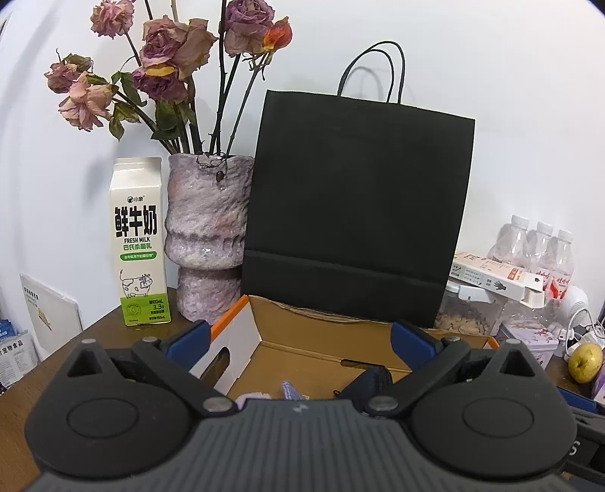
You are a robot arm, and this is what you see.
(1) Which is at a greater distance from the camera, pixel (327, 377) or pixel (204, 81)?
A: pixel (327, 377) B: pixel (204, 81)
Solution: B
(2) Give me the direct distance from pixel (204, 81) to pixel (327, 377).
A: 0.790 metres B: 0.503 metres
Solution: B
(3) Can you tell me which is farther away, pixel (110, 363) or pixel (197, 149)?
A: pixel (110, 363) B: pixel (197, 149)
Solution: B
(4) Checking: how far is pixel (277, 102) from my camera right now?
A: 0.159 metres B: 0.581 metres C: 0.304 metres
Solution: C
